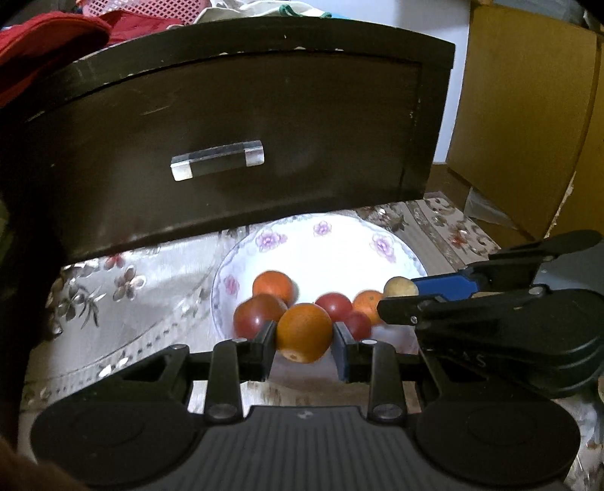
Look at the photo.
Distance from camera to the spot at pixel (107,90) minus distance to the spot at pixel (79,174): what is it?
-0.042 m

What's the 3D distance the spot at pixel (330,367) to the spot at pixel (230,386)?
0.137 m

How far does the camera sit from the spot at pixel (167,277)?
0.265 m

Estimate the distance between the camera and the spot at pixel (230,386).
0.072 m

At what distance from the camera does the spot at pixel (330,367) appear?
0.196 m

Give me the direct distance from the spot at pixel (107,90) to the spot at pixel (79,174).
0.094 m

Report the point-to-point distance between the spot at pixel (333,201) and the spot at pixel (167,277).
0.210 m

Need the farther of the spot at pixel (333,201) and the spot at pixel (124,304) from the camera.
the spot at pixel (333,201)

